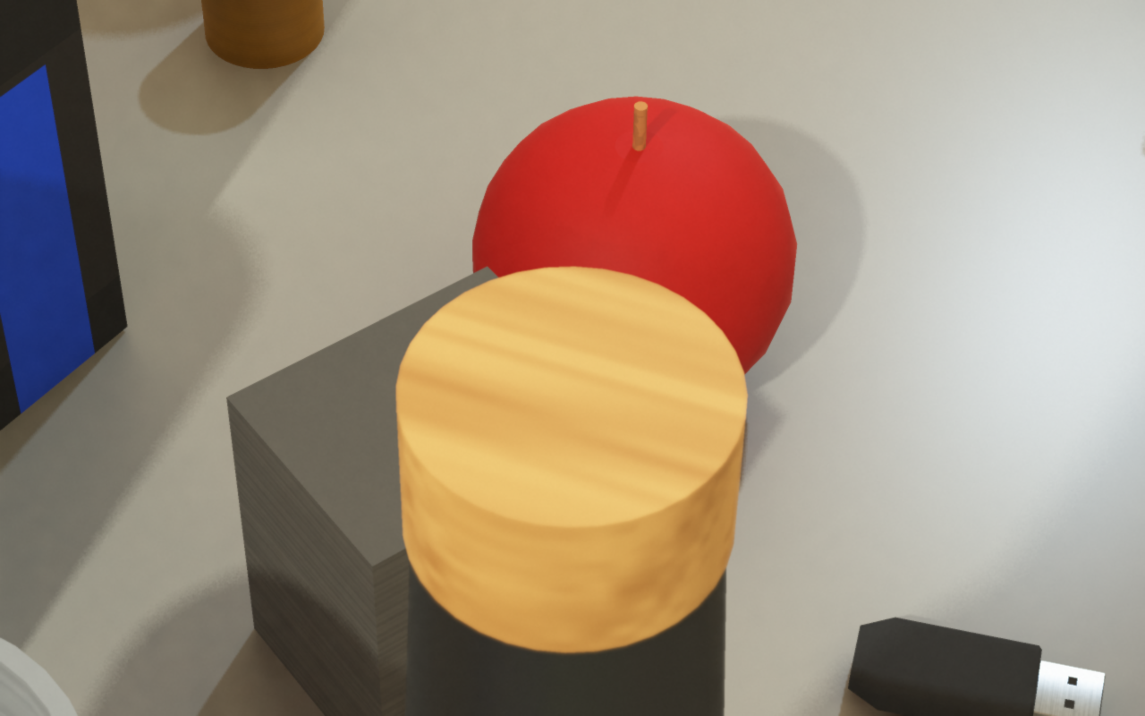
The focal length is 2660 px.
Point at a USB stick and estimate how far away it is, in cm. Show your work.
Pixel: (964, 674)
Edge pixels: (853, 657), (1101, 705)
Span in pixels = sqrt((1101 - 853)^2 + (705 - 657)^2) = 253 px
Physical span ≈ 4.5 cm
Depth = focal length * physical span / span in pixels = 2660 * 4.5 / 253 = 47.3 cm
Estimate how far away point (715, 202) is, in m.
0.498
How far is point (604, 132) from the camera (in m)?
0.506
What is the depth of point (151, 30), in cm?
61.4
